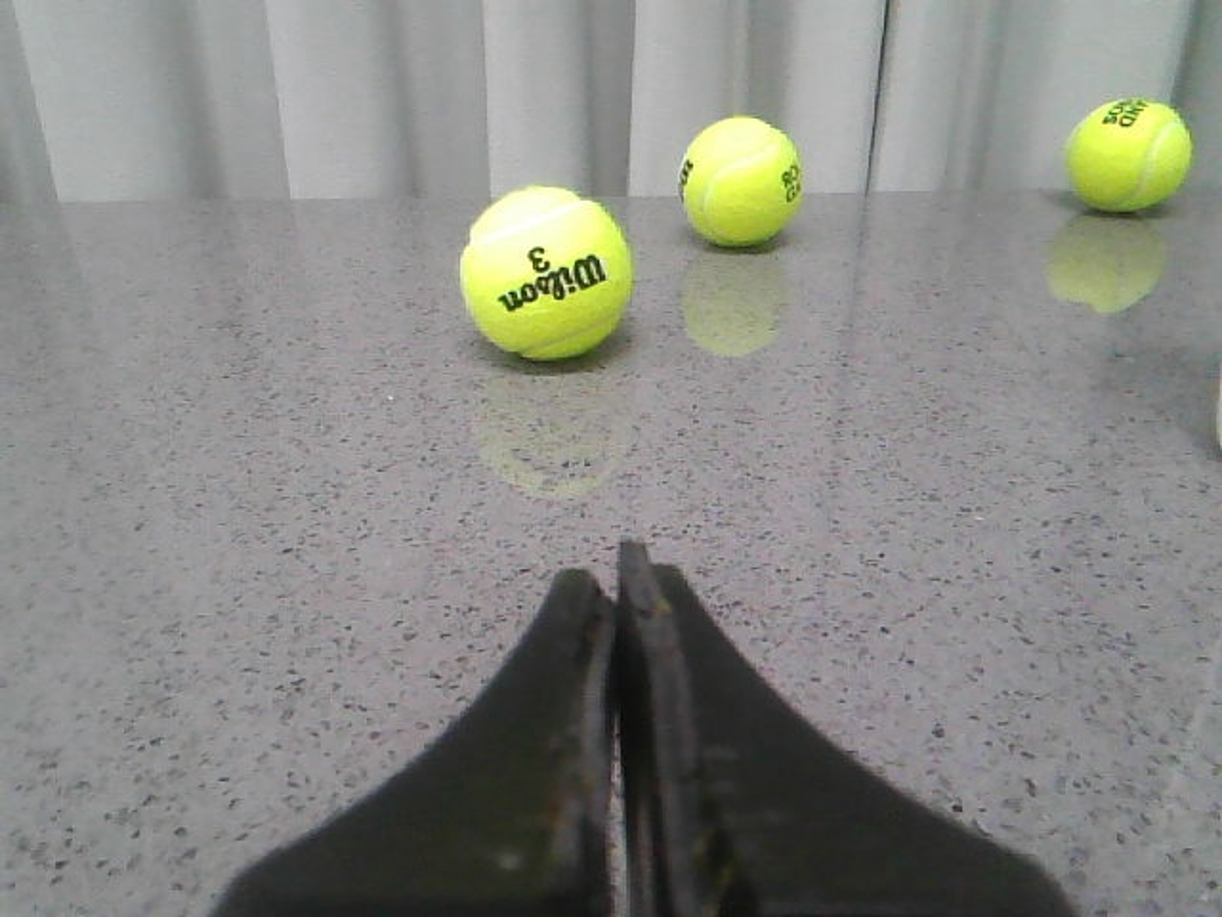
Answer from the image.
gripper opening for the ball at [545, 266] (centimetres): 7
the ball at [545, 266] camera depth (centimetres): 36
